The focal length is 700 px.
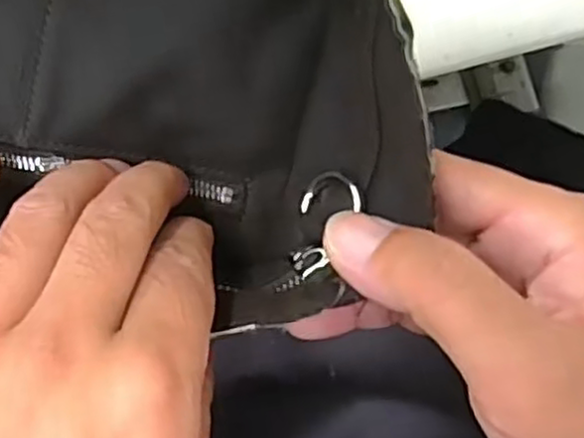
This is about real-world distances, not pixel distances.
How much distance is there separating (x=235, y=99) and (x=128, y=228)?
0.238 feet

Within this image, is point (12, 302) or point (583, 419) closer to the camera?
point (12, 302)

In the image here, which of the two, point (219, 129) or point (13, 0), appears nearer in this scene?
point (13, 0)

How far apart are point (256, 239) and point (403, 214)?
0.06 m

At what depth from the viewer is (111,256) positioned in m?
0.17

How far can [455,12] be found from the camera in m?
0.26

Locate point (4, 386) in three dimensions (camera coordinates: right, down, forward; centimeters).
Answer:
(-6.2, 3.7, 14.2)

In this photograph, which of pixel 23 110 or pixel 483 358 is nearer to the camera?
pixel 483 358

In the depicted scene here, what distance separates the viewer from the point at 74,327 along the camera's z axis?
0.15 m

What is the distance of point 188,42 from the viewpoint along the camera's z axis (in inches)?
8.61

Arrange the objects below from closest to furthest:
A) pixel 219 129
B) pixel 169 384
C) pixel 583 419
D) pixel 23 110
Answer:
pixel 169 384 < pixel 583 419 < pixel 23 110 < pixel 219 129

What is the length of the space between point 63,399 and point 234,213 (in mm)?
115

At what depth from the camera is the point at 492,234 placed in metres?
0.22

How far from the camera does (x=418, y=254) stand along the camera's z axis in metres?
0.19

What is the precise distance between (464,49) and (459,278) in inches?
4.15

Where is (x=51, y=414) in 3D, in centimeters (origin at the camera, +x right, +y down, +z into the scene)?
(-5.0, 4.1, 14.0)

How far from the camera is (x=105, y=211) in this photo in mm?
177

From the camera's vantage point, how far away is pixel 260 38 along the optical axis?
0.744ft

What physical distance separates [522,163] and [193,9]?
1.605 feet

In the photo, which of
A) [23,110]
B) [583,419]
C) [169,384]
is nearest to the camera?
[169,384]

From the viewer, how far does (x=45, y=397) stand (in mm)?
140

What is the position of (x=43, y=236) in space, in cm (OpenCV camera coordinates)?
(-6.3, 0.5, 16.7)

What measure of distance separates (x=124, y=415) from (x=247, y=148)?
0.12 metres
